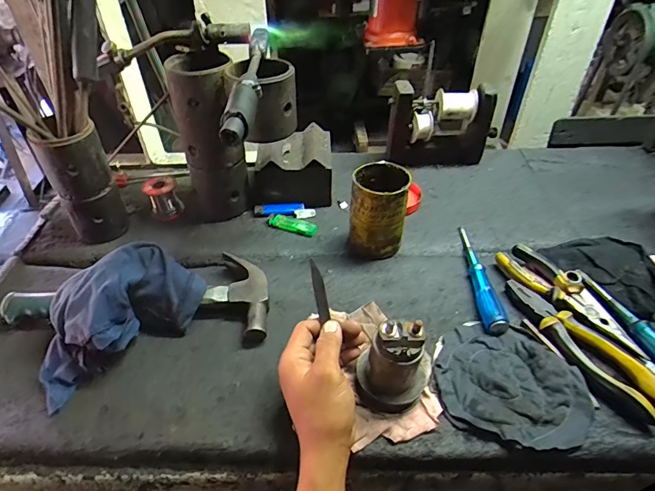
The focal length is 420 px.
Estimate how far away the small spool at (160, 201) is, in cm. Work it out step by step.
Endpoints: (155, 176), (170, 220)
Physical size ≈ 7.7 cm
Apparent size = sqrt((170 - 155)^2 + (220 - 176)^2) = 46 px
Distance = focal length * physical size / apparent size = 420 * 7.7 / 46 = 70.3 cm
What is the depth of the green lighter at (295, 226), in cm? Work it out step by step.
Endpoints: (268, 218), (316, 232)
Physical size ≈ 7.7 cm
Apparent size = sqrt((316 - 268)^2 + (232 - 218)^2) = 50 px
Distance = focal length * physical size / apparent size = 420 * 7.7 / 50 = 64.7 cm
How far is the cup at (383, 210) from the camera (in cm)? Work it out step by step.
Endpoints: (384, 160), (374, 260)
Physical size ≈ 13.8 cm
Apparent size = sqrt((384 - 374)^2 + (260 - 160)^2) = 100 px
Distance = focal length * physical size / apparent size = 420 * 13.8 / 100 = 58.0 cm
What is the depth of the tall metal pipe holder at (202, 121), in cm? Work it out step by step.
Endpoints: (194, 50), (225, 220)
Physical size ≈ 25.7 cm
Apparent size = sqrt((225 - 194)^2 + (220 - 50)^2) = 173 px
Distance = focal length * physical size / apparent size = 420 * 25.7 / 173 = 62.4 cm
